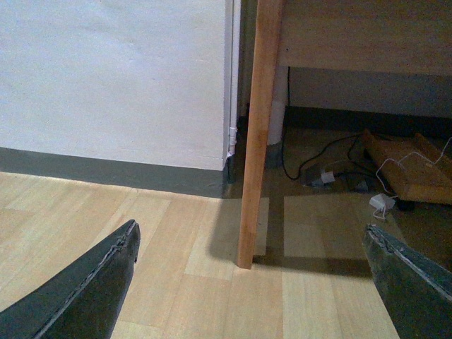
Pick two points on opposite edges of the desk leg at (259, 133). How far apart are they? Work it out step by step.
Actual size: about 3.7 cm
Edges: (247, 132), (268, 134)
Apparent size = sqrt((268 - 247)^2 + (134 - 132)^2) = 21 px
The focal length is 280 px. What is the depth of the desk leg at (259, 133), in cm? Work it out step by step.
Distance = focal length * actual size / apparent size = 280 * 3.7 / 21 = 49.3 cm
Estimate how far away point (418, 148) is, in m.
1.06
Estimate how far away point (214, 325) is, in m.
0.59
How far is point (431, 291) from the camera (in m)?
0.07
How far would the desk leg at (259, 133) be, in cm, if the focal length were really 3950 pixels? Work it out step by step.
Distance = focal length * actual size / apparent size = 3950 * 3.7 / 21 = 696.0 cm
